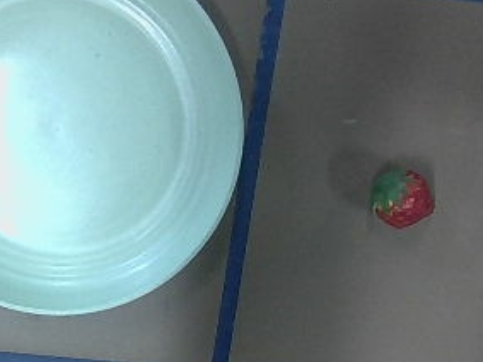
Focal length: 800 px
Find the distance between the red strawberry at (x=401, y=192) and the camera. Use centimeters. Depth: 42 centimeters.
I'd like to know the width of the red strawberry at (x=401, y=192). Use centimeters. Probably around 3 centimeters.
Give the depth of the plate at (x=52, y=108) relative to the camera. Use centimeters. Close to 42 centimeters.
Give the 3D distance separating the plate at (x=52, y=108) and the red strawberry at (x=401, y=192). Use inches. I'd say 8 inches.
